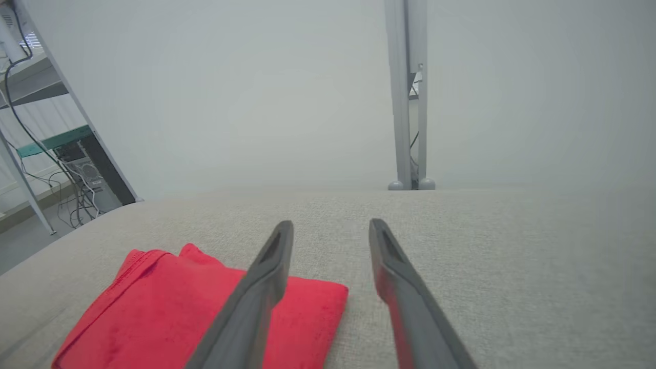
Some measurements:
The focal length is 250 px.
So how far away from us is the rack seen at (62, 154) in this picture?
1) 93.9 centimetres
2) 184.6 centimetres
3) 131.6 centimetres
3
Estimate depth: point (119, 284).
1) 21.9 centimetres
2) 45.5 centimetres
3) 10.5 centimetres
1
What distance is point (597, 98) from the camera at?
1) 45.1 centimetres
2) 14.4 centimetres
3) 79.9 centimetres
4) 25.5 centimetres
1
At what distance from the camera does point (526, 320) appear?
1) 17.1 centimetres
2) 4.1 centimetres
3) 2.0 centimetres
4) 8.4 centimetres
1
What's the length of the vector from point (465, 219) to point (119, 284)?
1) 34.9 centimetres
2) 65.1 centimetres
1
